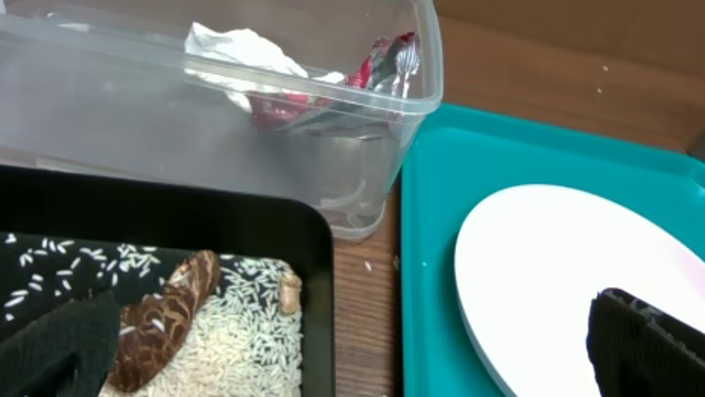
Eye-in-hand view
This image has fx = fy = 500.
Determine the axial distance between the fingertips and the teal tray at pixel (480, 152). I need it in inches.
=> Around 11.2 inches to go.
left or right to line up w/ the teal tray?
=> I'm going with right.
Report fingertip-to-rice at pixel (234, 367) range. I need it in inches.
=> 6.3 inches.
